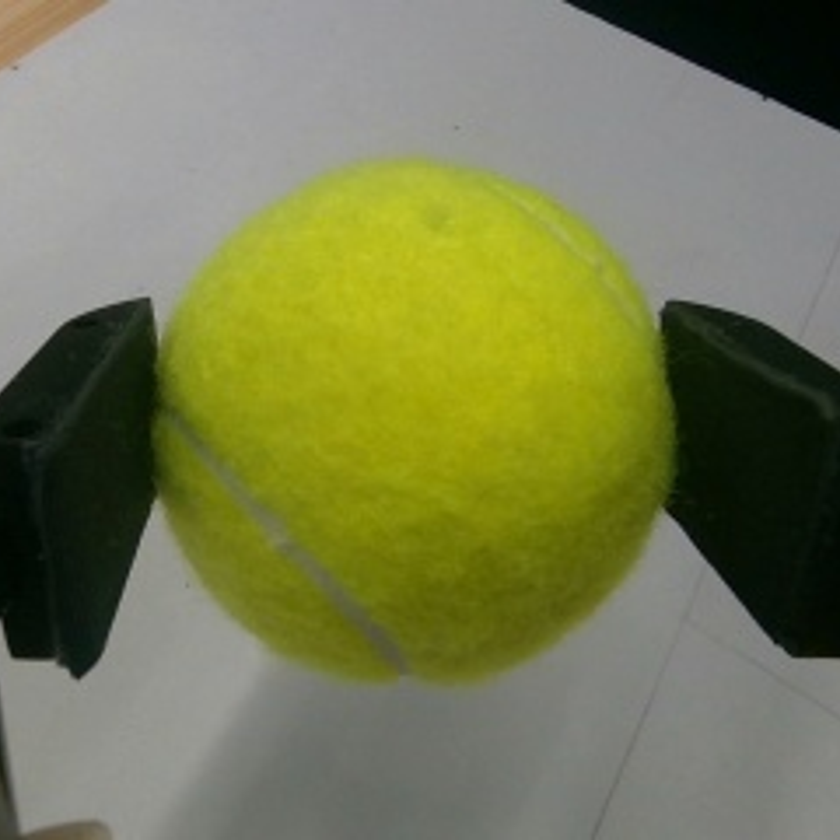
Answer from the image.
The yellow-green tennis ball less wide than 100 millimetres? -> yep
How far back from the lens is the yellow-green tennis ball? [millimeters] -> ~65 millimetres
